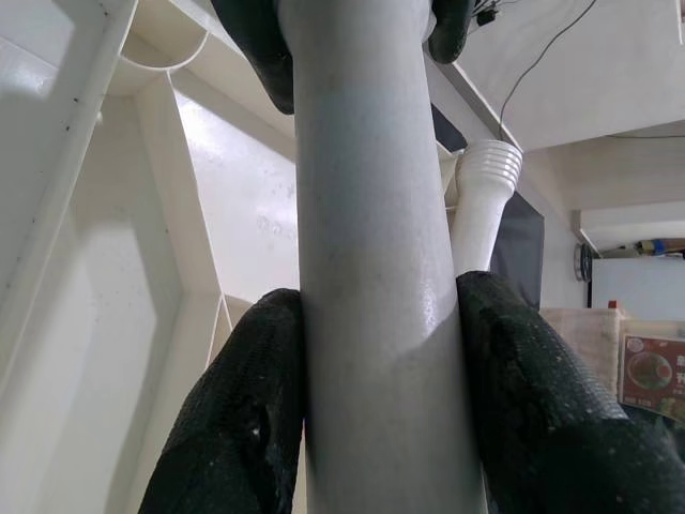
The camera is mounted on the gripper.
Could you figure out which of the spot at (166,181) and the spot at (422,176) is farther away?
a: the spot at (166,181) b: the spot at (422,176)
a
What depth does the camera see the spot at (51,174) at?
a: 84.7 centimetres b: 17.6 centimetres c: 38.6 centimetres
b
What is the distance between the camera and the spot at (331,167)?
a: 9.1 centimetres b: 5.5 centimetres
a
I need the actual distance from the spot at (51,174) to the spot at (43,250), not the on-screen one.
a: 6.6 centimetres b: 3.3 centimetres c: 13.0 centimetres d: 25.7 centimetres
b
how far away is the spot at (478,462) from the camera in this shot
a: 16.6 centimetres b: 1.6 centimetres c: 7.6 centimetres d: 3.5 centimetres
c
Please report the distance between the lens and the spot at (43,250).
a: 7.6 centimetres b: 16.3 centimetres c: 1.7 centimetres d: 3.6 centimetres
b
From the viewpoint of this shot, is the spot at (202,318) under 30 centimetres away?
a: Yes b: No
a
I want to know how far the spot at (422,176) is from the spot at (478,462).
a: 5.5 centimetres b: 1.4 centimetres c: 2.7 centimetres d: 11.1 centimetres
a
